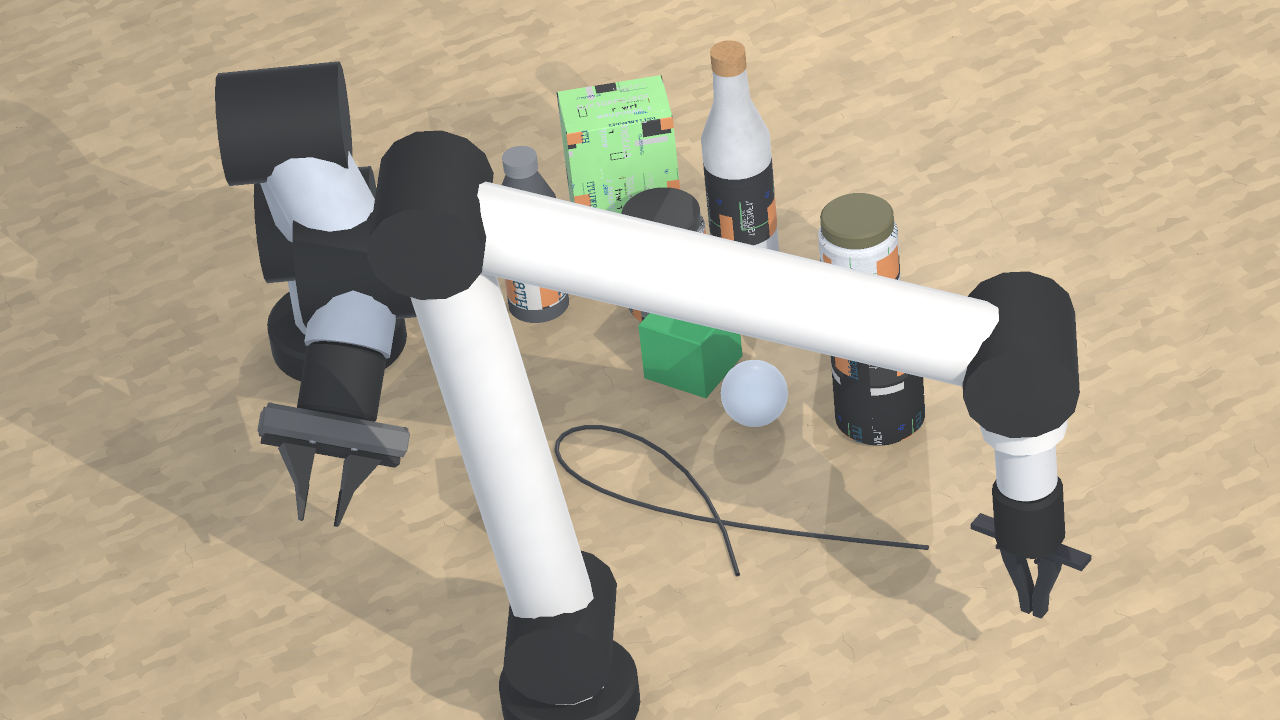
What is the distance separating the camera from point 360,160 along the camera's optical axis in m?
3.762

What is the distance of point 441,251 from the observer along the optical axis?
283.7 centimetres

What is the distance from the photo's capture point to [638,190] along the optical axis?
139.06 inches

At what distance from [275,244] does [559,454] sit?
300 millimetres

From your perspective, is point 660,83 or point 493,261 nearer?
point 493,261

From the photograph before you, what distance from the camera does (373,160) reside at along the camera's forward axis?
3.760m

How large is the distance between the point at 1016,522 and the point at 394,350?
72.4 centimetres

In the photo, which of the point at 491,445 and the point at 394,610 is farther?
the point at 394,610

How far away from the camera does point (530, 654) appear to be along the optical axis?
3091 mm

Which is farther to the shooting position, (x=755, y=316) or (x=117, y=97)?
(x=117, y=97)

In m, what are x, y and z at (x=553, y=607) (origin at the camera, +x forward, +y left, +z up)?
(3.077, 0.066, -0.188)

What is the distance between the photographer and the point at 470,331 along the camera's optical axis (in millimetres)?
2904

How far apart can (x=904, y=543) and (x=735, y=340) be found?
280 mm

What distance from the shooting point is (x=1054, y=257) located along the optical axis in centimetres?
356.6

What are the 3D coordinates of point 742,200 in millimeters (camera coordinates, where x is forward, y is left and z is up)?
(3517, -89, 139)

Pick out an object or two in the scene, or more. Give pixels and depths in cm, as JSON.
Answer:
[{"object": "ball", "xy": [754, 393], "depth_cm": 338.9}, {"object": "bottle", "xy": [737, 156], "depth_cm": 348.7}]

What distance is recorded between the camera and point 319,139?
3224mm

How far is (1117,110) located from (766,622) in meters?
0.730
